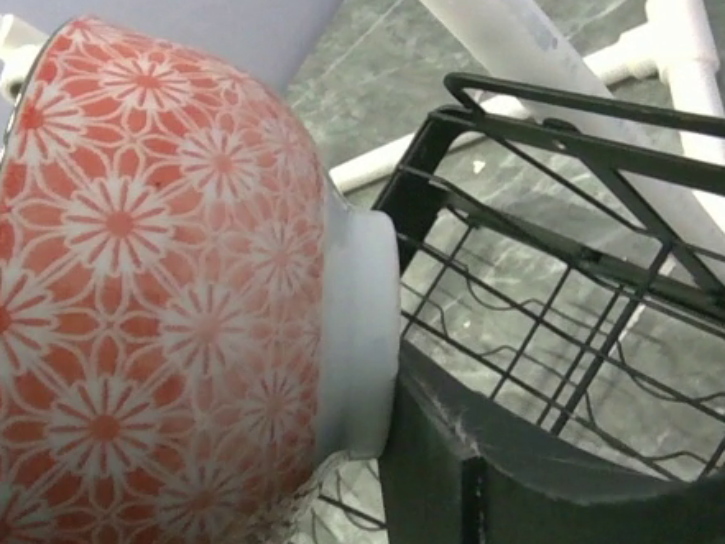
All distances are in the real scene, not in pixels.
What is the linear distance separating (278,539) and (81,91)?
7.5 cm

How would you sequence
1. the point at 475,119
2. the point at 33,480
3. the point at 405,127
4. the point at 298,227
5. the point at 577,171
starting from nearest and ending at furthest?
the point at 33,480, the point at 298,227, the point at 475,119, the point at 577,171, the point at 405,127

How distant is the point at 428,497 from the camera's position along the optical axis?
84mm

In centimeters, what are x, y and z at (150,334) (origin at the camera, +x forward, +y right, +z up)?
(8.9, -2.7, -0.8)

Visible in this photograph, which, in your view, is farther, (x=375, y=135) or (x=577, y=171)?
(x=375, y=135)

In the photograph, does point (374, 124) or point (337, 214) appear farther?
point (374, 124)

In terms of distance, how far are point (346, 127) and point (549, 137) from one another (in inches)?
19.83

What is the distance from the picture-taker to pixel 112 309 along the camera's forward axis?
0.087 m

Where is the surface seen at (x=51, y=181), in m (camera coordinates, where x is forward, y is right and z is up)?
(0.088, -0.040, 0.012)

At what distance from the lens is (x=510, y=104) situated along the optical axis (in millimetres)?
262

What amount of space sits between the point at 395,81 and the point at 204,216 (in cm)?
63.8

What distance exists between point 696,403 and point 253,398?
0.374 metres

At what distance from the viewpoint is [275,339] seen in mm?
99

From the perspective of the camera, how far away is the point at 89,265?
0.285ft

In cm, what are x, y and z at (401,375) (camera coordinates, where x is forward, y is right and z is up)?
(11.3, 0.6, -1.6)

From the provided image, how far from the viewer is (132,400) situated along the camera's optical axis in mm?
89

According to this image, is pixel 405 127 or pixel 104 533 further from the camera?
pixel 405 127

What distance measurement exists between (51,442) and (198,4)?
0.746m

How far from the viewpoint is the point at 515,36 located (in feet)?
0.777

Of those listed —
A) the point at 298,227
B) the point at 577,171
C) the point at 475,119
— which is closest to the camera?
the point at 298,227

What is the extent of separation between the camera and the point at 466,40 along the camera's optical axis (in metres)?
0.241

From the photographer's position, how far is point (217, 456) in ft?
0.314

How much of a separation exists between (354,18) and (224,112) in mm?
739
